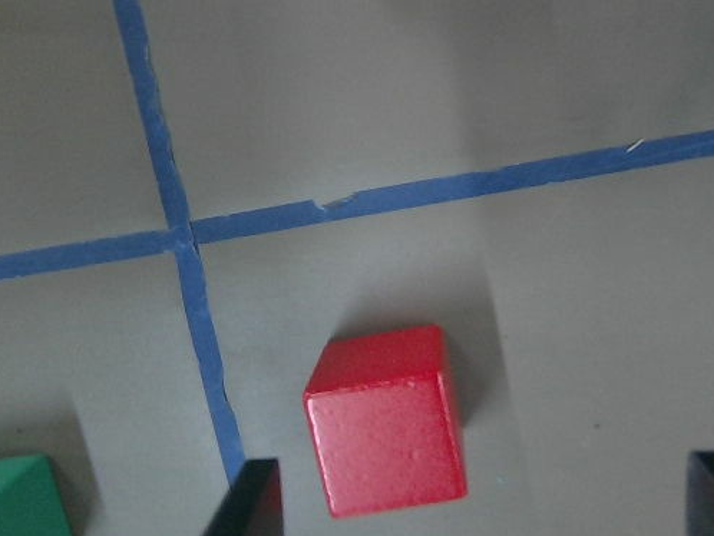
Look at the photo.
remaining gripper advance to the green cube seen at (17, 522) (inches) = 3.5
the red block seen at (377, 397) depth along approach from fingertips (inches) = 2.5
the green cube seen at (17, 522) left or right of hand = left
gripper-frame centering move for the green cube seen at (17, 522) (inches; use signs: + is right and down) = -6.8, 2.6
